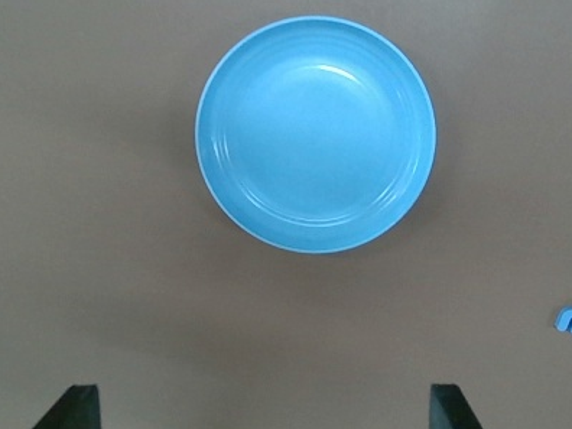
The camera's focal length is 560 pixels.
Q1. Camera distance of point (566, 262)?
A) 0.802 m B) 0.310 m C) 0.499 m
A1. C)

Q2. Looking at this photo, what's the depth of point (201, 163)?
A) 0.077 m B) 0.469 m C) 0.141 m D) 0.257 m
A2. B)

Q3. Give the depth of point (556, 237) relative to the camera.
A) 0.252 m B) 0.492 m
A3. B)

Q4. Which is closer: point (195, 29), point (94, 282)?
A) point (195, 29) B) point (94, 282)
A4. A)

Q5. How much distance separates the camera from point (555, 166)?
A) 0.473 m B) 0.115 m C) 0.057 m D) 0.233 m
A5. A)

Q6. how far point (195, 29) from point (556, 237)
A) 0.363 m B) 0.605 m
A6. A)

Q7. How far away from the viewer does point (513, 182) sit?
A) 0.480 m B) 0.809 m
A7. A)

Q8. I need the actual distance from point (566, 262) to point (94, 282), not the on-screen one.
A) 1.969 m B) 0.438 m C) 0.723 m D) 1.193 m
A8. B)

